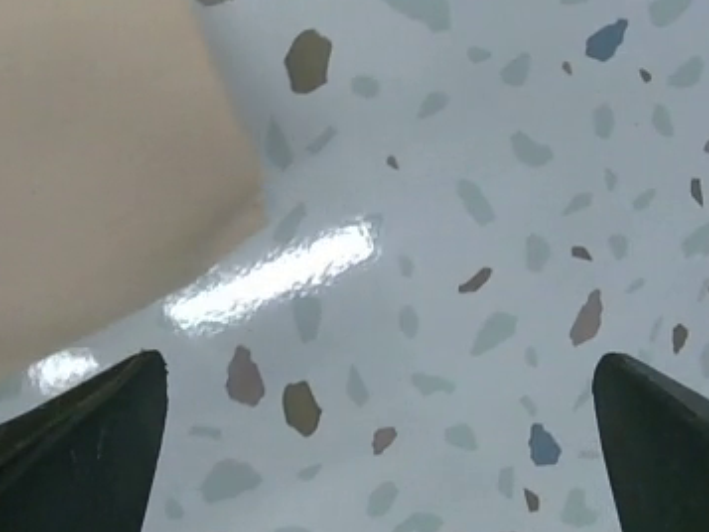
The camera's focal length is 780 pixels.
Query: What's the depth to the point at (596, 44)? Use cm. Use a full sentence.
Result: The depth of the point at (596, 44) is 27.2 centimeters.
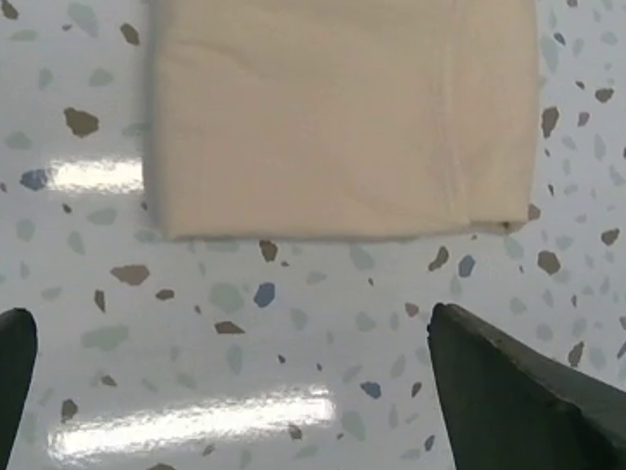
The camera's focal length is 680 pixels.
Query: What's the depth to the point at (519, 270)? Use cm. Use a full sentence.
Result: The depth of the point at (519, 270) is 48.2 centimeters.
